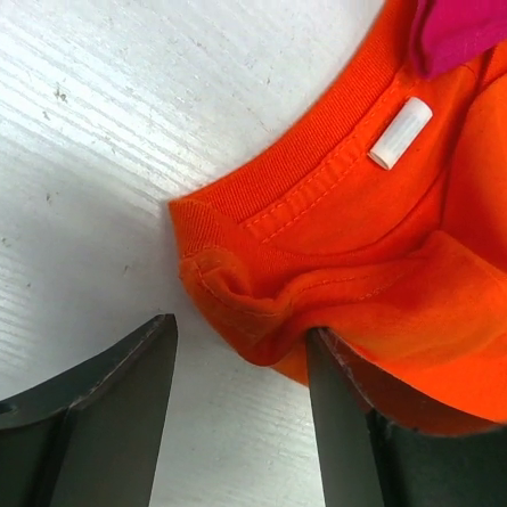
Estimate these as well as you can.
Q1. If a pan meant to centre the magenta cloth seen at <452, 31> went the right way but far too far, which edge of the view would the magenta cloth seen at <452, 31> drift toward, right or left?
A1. Left.

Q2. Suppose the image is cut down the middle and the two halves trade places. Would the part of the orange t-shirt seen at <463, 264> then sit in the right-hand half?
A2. No.

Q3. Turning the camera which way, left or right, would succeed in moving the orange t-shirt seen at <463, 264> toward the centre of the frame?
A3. Right.

